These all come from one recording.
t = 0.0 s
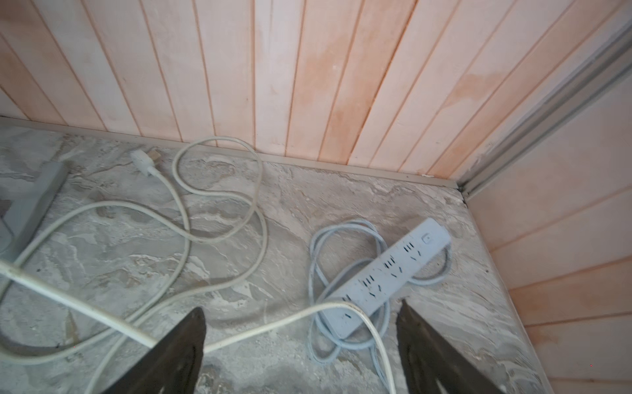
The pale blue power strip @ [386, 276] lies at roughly 301 millimetres from the camera.
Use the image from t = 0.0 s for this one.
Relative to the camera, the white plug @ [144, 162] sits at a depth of 357 millimetres.
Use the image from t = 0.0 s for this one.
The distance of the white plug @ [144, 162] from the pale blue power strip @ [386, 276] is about 404 millimetres.
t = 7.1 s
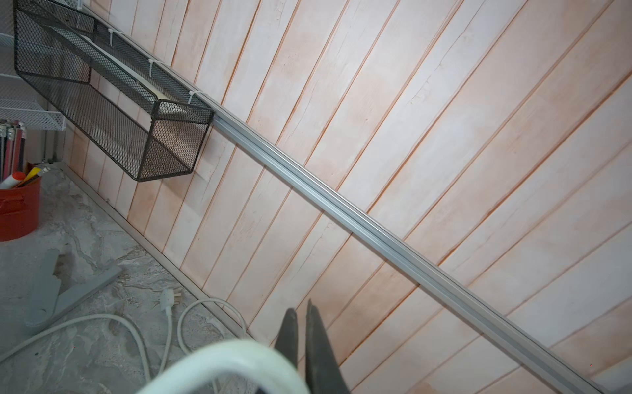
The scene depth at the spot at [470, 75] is 316 millimetres.
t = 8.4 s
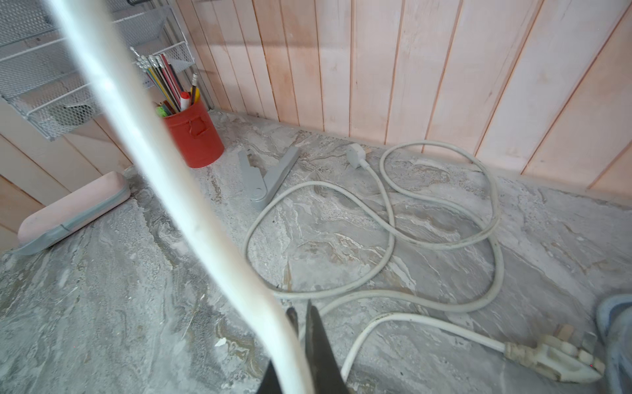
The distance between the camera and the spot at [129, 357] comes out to 258 millimetres.
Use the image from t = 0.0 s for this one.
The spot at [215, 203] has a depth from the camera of 368 millimetres.
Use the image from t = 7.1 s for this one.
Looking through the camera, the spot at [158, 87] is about 421 millimetres away.
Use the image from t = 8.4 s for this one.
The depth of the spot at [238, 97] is 610 millimetres.
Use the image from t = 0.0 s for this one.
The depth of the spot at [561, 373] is 328 millimetres.
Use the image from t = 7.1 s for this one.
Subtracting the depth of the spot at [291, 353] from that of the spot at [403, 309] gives 337 millimetres.
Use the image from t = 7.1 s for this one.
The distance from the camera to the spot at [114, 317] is 399 millimetres.
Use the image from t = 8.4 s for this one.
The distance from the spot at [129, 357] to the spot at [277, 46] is 519 millimetres.
